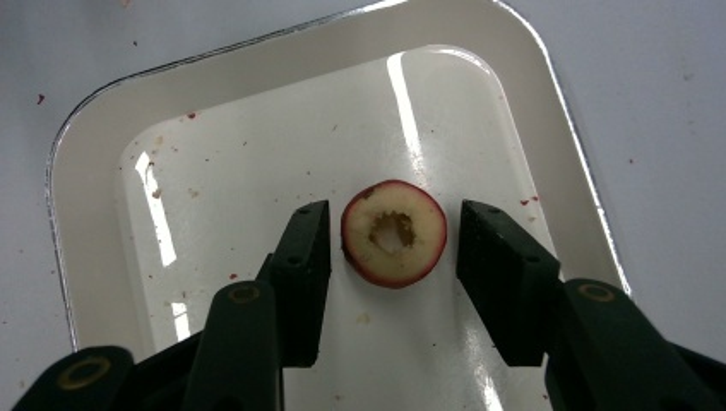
<question>What distance separates the fruit slice at pixel (394, 218) from the camera? Roughly is fine.</question>
<answer>Roughly 102mm.</answer>
<question>Teleop here, how wide is the fruit slice at pixel (394, 218) so I can set the jaws? Roughly is fine.</question>
<answer>28mm</answer>
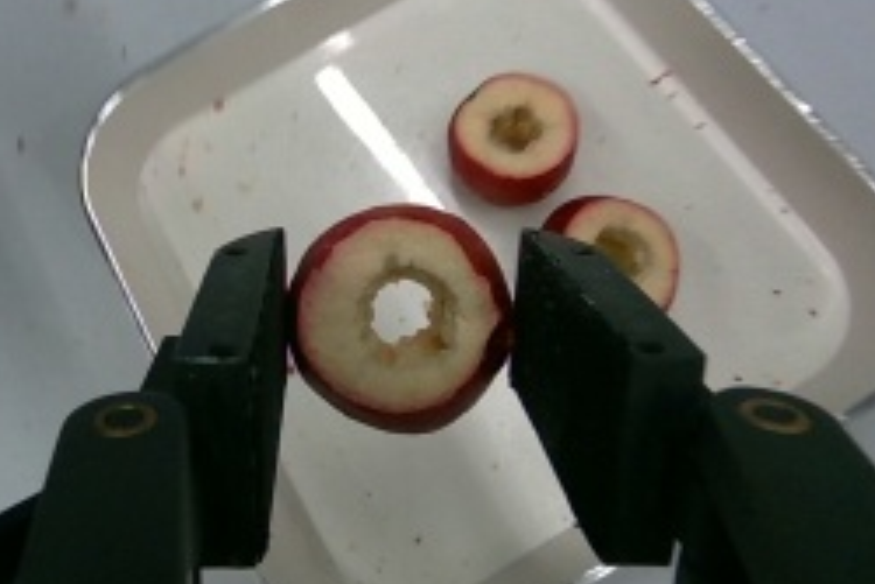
<question>What distance separates the tray at pixel (274, 131) from the camera? Roughly is fine.</question>
<answer>Roughly 200mm.</answer>
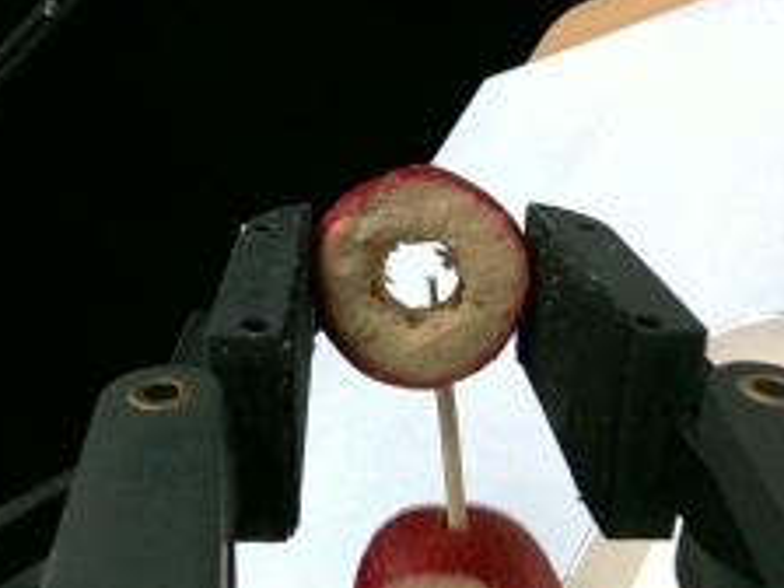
<question>What distance separates the fruit slice at pixel (418, 348) from the camera? Roughly is fine.</question>
<answer>Roughly 84mm.</answer>
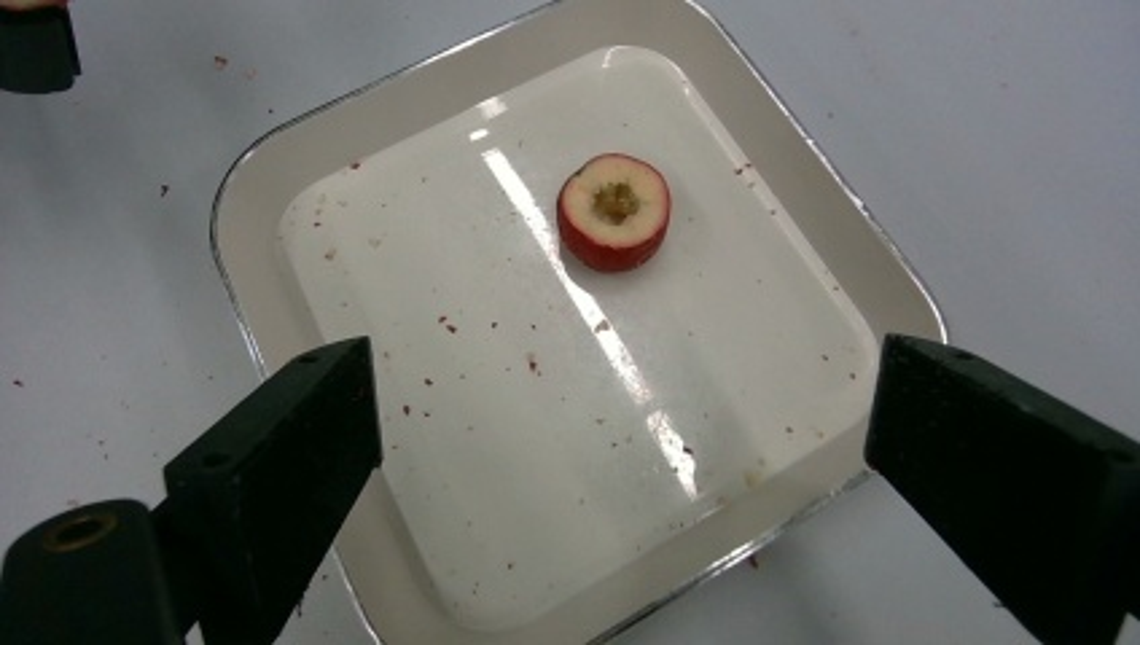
<question>What distance separates the tray at pixel (622, 412) from the camera? Roughly is fine.</question>
<answer>Roughly 150mm.</answer>
